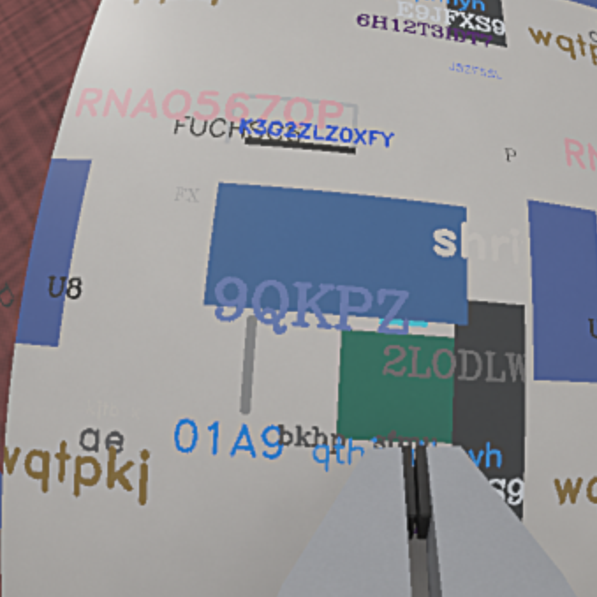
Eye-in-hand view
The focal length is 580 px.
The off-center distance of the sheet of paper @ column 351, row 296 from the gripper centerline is 0.5 inches left.
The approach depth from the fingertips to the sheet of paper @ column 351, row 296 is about 1.4 inches.
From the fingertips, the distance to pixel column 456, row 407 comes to 0.8 inches.
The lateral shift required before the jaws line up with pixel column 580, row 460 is 1.8 inches right.
